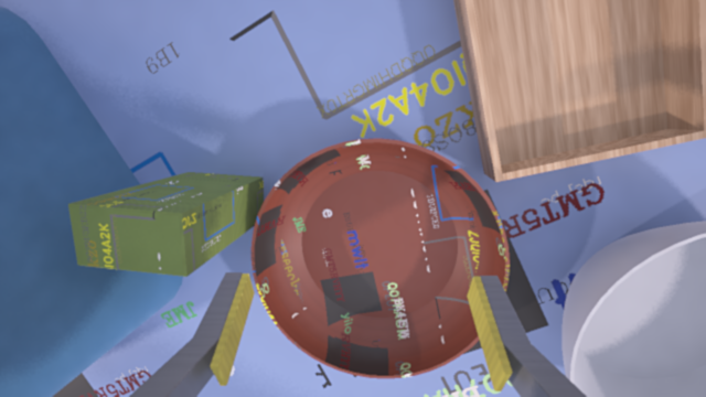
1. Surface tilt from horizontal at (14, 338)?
approximately 90 degrees
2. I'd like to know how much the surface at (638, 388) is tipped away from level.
approximately 63 degrees
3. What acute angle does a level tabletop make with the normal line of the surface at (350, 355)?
approximately 19 degrees
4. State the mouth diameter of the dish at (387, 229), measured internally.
approximately 12 centimetres
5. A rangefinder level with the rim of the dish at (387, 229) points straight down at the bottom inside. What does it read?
approximately 3 centimetres
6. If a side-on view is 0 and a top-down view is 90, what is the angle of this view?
approximately 75 degrees
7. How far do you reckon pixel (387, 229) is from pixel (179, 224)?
approximately 10 centimetres
